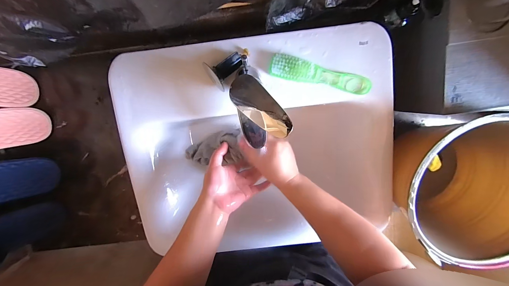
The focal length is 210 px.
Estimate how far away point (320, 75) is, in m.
0.38
